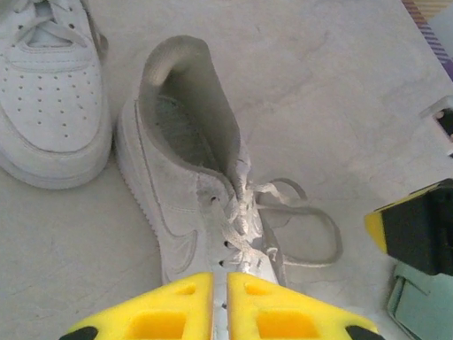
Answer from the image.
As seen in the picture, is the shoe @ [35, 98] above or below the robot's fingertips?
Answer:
The shoe @ [35, 98] appears above the robot's fingertips in the picture.
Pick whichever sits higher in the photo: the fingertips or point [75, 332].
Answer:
The fingertips are higher in the photo.
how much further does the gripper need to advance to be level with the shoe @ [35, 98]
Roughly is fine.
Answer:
Depth-wise, along the approach, the shoe @ [35, 98] lies in front of the fingers by 6 in.
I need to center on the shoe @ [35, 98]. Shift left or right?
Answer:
To reach the shoe @ [35, 98], the hand has to go left.
